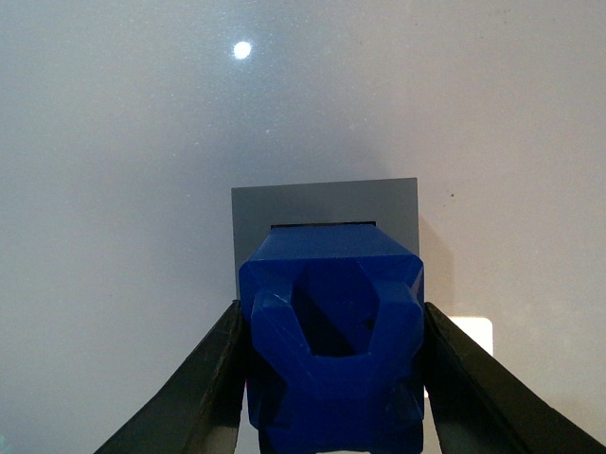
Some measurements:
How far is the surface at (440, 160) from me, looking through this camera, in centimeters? The surface at (440, 160) has a depth from the camera of 24.5 centimeters.
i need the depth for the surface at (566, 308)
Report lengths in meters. The distance from the camera to the surface at (566, 308) is 0.236 meters.
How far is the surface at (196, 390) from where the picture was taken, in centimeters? In camera coordinates, the surface at (196, 390) has a depth of 6.7 centimeters.
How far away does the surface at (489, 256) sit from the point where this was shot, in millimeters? In this image, the depth of the surface at (489, 256) is roughly 242 millimeters.
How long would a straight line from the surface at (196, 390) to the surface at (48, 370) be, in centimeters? Taking depth into account, the surface at (196, 390) and the surface at (48, 370) are 30.5 centimeters apart.
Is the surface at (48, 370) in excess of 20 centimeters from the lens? yes
